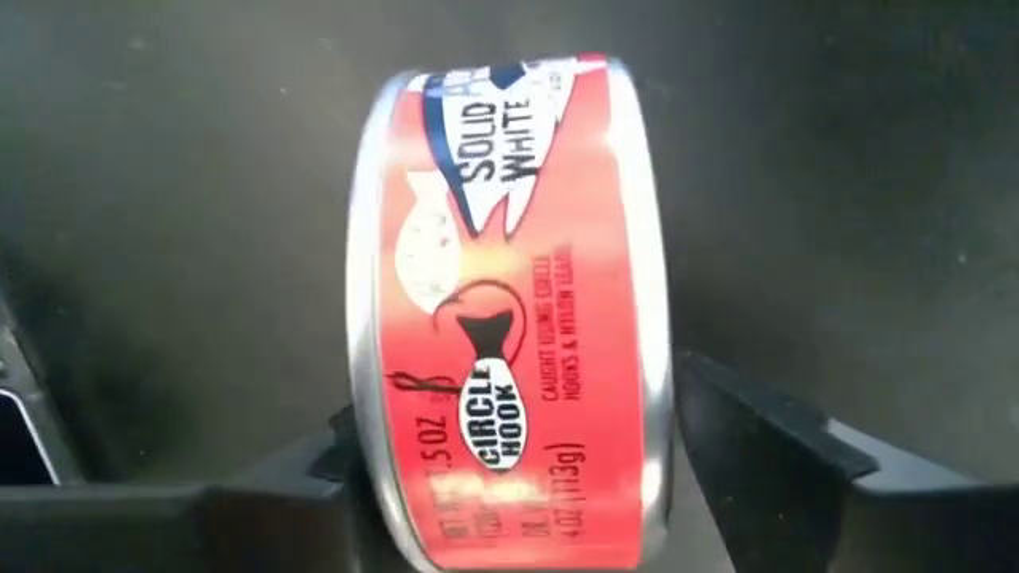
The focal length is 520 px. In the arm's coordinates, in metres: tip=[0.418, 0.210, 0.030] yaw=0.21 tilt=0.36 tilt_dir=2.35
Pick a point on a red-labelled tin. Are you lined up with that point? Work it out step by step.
Red-labelled tin: at (510, 287)
Going straight down, the gripper lands at: (570, 376)
Gap right in the image ≈ -0.004 m
Gap up in the image ≈ 0.021 m
Image right, in the arm's axes = (cos(yaw), sin(yaw)) = (cos(0.21), sin(0.21)) = (0.978, 0.208)
Image up, in the arm's axes = (-sin(yaw), cos(yaw)) = (-0.208, 0.978)
Move = gap right · image right + gap up · image up = -0.004 · (0.978, 0.208) + 0.021 · (-0.208, 0.978) = (-0.008, 0.020) m
New position = tip + move = (0.418, 0.210) + (-0.008, 0.020) = (0.410, 0.230) m
Length of the move = √((-0.008)² + 0.020²) = 0.022 m
Lined up (within 0.02 m)? 0.022 ≥ 0.02, so no
